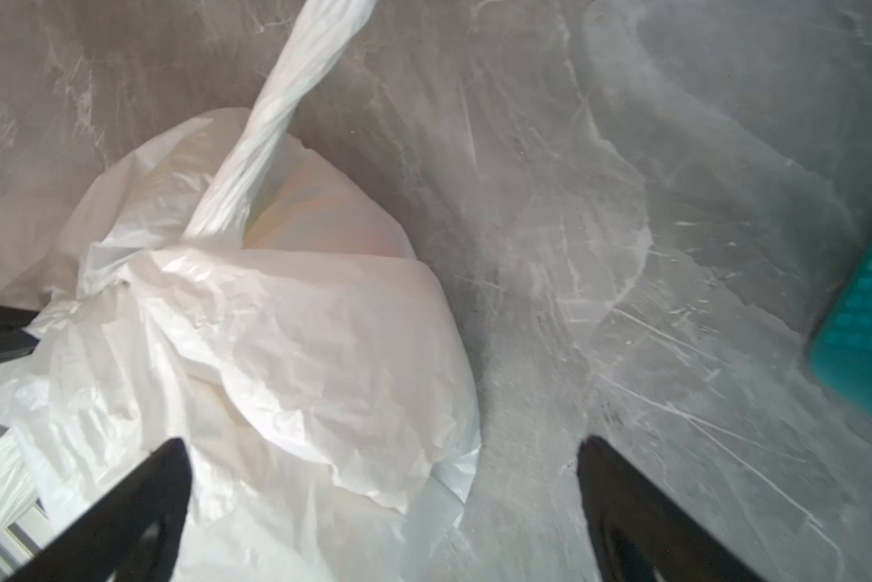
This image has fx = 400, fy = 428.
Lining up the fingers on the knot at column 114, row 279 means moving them 107 millimetres left and 3 millimetres up.
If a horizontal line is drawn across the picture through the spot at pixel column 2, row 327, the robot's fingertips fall below it.
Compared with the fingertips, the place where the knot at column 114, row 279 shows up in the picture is higher.
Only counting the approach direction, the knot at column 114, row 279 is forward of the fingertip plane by 69 millimetres.
